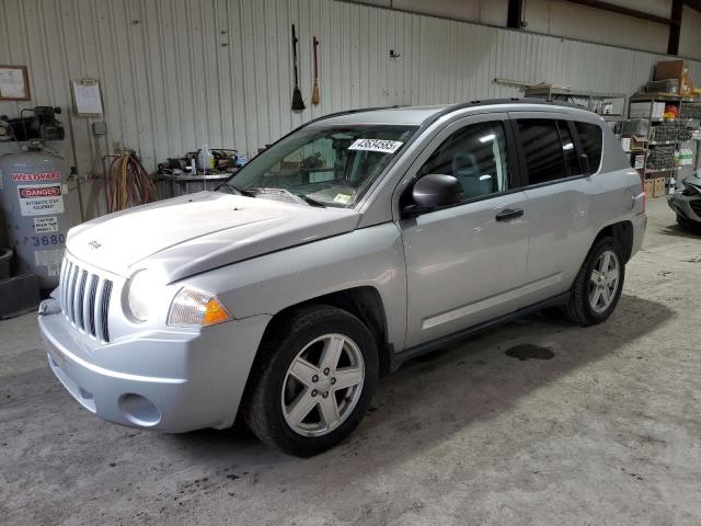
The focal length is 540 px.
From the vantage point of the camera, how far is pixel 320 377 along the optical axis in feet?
7.82

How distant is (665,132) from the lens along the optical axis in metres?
12.0

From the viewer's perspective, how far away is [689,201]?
7.60 metres

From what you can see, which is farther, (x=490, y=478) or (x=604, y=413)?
(x=604, y=413)

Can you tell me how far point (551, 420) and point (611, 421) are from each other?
30cm

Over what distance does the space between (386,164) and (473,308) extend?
3.16 ft

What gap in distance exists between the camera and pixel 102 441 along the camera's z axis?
264 cm

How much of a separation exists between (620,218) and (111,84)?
492 cm

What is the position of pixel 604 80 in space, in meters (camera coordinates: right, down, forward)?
(5.51, -3.97, 11.77)

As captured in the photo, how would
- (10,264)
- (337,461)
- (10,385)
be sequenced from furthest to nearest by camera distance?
(10,264), (10,385), (337,461)

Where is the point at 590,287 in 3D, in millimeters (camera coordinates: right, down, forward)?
(1736, 178, 3906)

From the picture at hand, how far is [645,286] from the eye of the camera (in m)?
5.14

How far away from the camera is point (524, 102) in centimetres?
342

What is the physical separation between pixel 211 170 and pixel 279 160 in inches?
107

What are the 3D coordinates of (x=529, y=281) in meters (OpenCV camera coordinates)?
(1.10, 0.11, 3.33)

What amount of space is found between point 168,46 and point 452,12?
5065 millimetres

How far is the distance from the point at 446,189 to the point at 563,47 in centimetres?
987

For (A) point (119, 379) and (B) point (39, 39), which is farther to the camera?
(B) point (39, 39)

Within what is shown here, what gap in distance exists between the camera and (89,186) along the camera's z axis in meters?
5.61

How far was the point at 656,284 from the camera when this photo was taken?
5.22 m

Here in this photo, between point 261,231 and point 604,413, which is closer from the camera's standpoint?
point 261,231

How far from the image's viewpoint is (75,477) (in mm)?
2367

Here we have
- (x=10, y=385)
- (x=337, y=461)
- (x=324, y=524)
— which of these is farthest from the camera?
(x=10, y=385)
